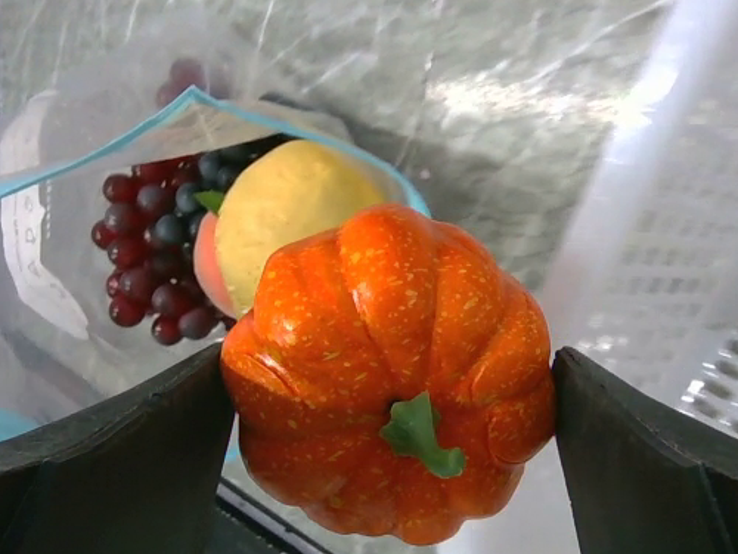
Input: With the point at 571,36 as zero, what's the depth of the point at 109,336? Tell me briefly.
Output: My estimate is 28.0 cm.
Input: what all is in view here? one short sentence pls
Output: A pumpkin between the gripper jaws, a clear bag with grape bunches and a round fruit, and part of a perforated plastic container.
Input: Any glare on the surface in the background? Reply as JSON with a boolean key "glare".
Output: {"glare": true}
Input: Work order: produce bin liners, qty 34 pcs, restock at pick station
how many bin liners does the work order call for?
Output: 34 pcs
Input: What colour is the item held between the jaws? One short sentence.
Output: It's orange with small yellowish speckles.
Input: Tell me the distance from the viewpoint to the point at 445,219. Tell me briefly.
Output: The point at 445,219 sits about 30.0 cm away.
Input: In terms of distance to the camera, which is greater: the orange toy pumpkin at pixel 390,371 or the point at 64,243? Tell me briefly.
Output: The point at 64,243 is deeper.
